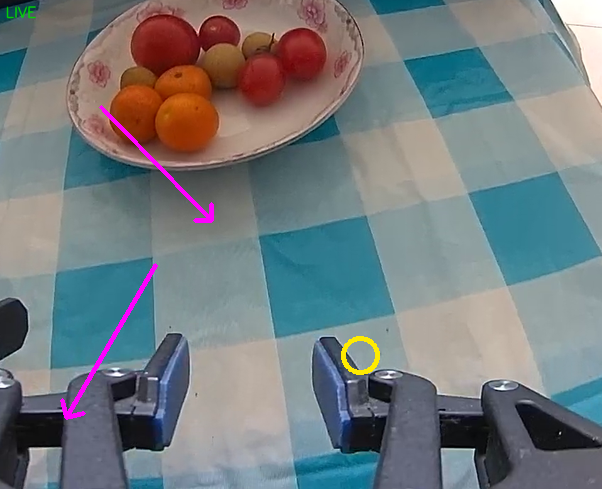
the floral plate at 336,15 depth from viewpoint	31.4 cm.
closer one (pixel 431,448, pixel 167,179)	Pixel 431,448.
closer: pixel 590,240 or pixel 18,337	Pixel 18,337.
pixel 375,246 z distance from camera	25.8 cm.
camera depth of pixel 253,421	21.7 cm.
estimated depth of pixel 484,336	22.7 cm.
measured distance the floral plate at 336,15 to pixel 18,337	26.3 cm.
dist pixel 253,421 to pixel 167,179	14.6 cm.
